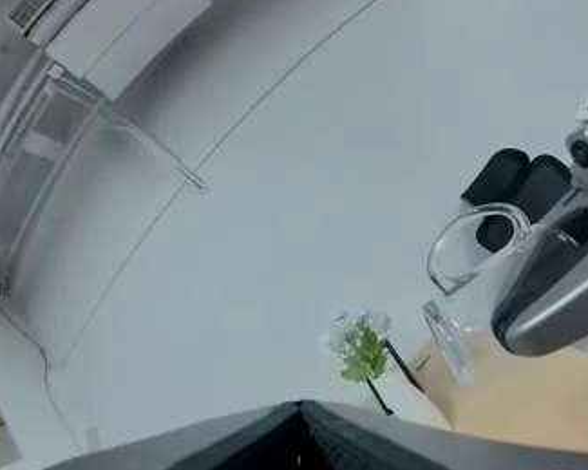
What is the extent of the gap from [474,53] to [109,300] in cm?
241.5

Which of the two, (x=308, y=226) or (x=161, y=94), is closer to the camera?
(x=308, y=226)

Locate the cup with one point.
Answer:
(473,261)

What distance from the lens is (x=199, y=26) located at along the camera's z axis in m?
1.556

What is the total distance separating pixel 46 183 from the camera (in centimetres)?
148.8

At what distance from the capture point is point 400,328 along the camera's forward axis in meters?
1.053

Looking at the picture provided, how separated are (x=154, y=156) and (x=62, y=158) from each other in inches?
29.99

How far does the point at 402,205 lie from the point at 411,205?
3.9 cm

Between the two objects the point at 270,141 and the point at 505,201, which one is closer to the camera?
the point at 505,201

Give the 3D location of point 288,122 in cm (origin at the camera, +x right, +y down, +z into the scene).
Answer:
(-2.5, -55.7, 131.0)

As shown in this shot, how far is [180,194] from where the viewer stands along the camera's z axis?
1369mm

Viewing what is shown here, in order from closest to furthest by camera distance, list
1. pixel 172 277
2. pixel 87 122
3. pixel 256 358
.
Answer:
pixel 256 358 < pixel 172 277 < pixel 87 122

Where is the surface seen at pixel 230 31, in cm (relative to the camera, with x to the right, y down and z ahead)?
(-37.9, -126.9, 149.2)

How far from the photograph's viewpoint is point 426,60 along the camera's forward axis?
1217 mm

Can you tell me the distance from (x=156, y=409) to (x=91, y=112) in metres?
1.865

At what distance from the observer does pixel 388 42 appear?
50.25 inches

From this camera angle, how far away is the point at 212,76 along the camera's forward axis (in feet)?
4.762

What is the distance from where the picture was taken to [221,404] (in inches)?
45.52
